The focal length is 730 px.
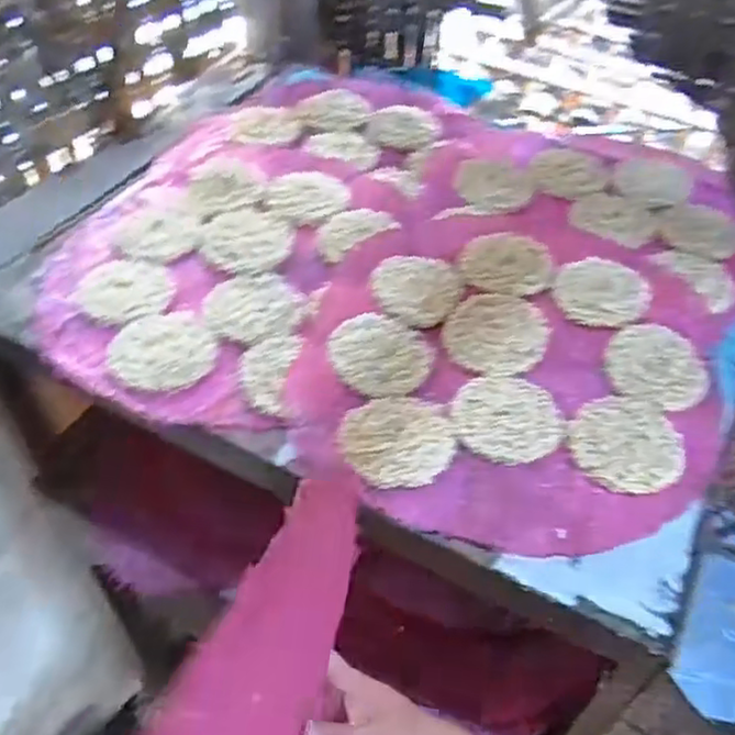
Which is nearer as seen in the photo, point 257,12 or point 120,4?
point 120,4

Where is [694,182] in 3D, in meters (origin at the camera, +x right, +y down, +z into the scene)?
(0.332, -0.187, 0.739)

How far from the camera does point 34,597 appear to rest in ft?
3.083

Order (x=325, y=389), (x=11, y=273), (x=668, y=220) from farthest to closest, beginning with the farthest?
(x=668, y=220)
(x=11, y=273)
(x=325, y=389)

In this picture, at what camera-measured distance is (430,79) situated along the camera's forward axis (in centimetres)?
112.2

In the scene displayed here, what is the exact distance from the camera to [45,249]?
0.658m

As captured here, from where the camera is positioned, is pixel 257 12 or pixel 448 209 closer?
pixel 448 209

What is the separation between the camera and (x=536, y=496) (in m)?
0.491

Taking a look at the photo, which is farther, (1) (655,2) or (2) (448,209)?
(1) (655,2)

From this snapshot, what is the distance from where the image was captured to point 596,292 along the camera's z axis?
0.605 metres

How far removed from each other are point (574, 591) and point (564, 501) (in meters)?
0.063

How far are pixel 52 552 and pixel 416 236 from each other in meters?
0.639

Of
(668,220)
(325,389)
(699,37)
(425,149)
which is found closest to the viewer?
(325,389)

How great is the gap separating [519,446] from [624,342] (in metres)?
0.142

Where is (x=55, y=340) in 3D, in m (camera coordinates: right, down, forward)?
(-0.242, -0.021, 0.574)

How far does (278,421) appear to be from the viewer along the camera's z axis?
0.529m

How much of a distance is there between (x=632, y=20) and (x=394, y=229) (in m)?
0.507

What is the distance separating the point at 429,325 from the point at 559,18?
82.4cm

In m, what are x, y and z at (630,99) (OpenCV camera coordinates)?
(0.411, -0.419, 1.145)

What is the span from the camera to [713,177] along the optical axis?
2.459ft

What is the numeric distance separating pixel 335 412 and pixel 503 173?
1.142 ft

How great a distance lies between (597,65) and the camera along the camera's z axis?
1.176 metres

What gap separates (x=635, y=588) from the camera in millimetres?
449
